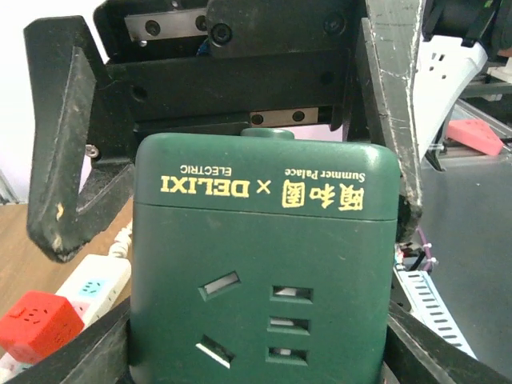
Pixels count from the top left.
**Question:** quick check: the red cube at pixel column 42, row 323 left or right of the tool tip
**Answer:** left

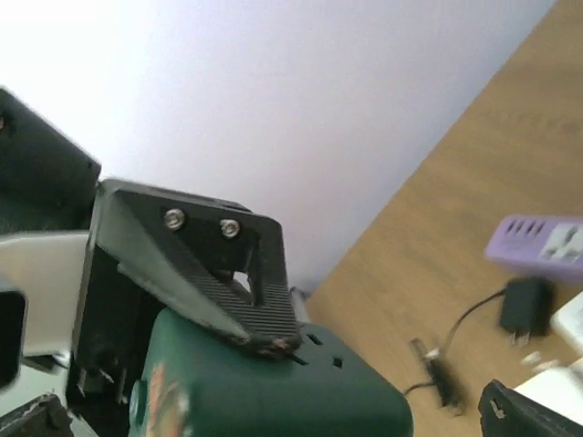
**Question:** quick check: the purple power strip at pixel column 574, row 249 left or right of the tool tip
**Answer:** right

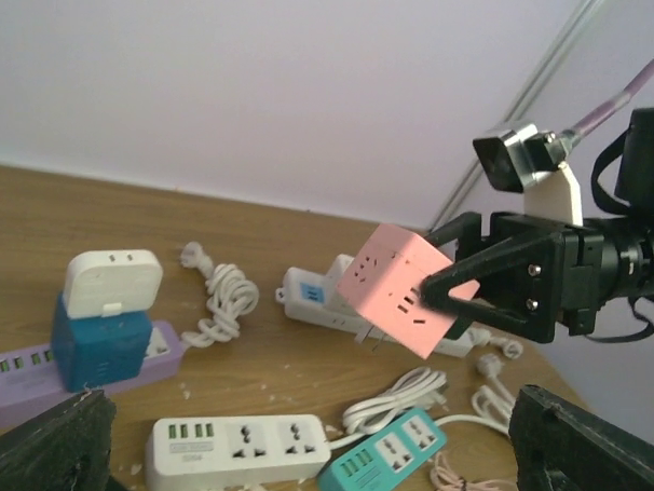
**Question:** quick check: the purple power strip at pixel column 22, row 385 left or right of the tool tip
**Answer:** left

